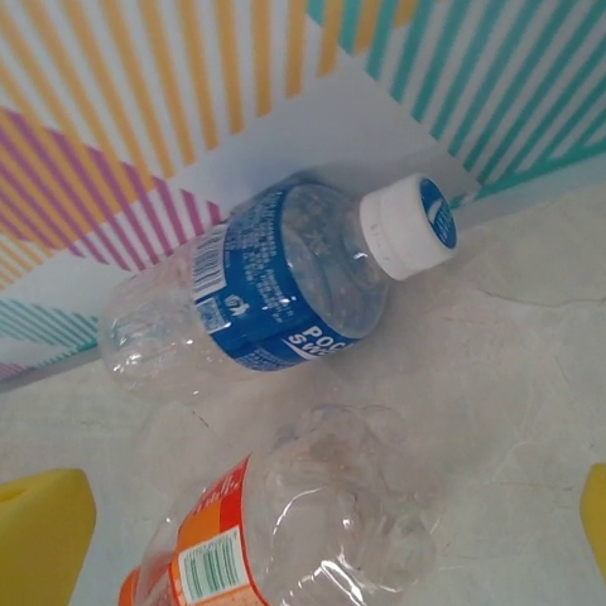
<question>If the plastic bottle at (278, 289) and the white cap at (407, 221) traded places in a tray, with the white cap at (407, 221) moving to where the plastic bottle at (278, 289) is, which way in the image would the white cap at (407, 221) move, left or right?</question>
<answer>left</answer>
<question>A box must be placed so both the plastic bottle at (278, 289) and the white cap at (407, 221) are to its right in the image. Which one should it sit just beside, the plastic bottle at (278, 289) or the white cap at (407, 221)?</question>
<answer>the plastic bottle</answer>
